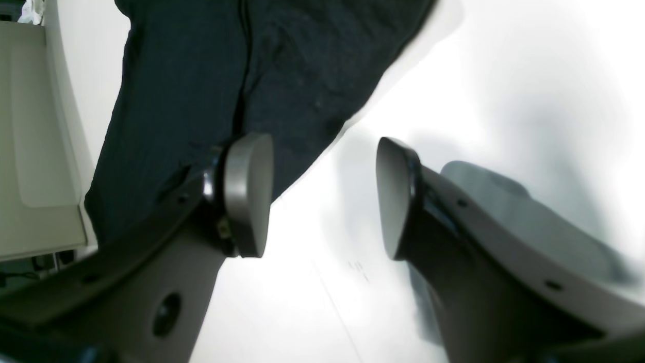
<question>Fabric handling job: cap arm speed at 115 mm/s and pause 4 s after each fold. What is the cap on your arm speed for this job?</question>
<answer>115 mm/s</answer>
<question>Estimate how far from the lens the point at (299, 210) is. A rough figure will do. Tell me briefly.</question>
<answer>The depth is 219 mm.</answer>
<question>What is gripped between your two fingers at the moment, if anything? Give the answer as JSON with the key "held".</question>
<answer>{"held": null}</answer>
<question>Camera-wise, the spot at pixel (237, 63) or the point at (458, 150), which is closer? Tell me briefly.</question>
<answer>Should be the point at (458, 150).</answer>
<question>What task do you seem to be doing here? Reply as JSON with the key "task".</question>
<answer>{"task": "handling or folding a piece of dark cloth on a white surface"}</answer>
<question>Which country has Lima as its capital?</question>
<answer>Peru</answer>
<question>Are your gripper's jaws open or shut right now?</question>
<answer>The jaws are open, with a clear gap between them.</answer>
